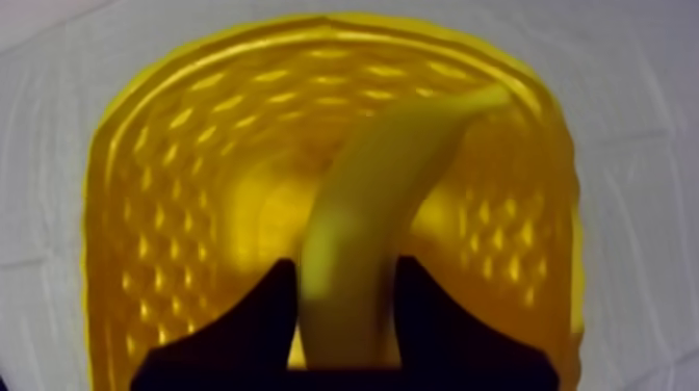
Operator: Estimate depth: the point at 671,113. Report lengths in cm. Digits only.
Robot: 24.5
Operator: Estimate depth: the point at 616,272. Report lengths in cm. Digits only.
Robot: 22.7
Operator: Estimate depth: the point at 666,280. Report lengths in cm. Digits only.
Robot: 22.5
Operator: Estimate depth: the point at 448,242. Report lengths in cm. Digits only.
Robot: 20.6
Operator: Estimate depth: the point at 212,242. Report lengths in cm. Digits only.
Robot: 20.9
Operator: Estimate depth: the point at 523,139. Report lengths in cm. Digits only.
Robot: 15.7
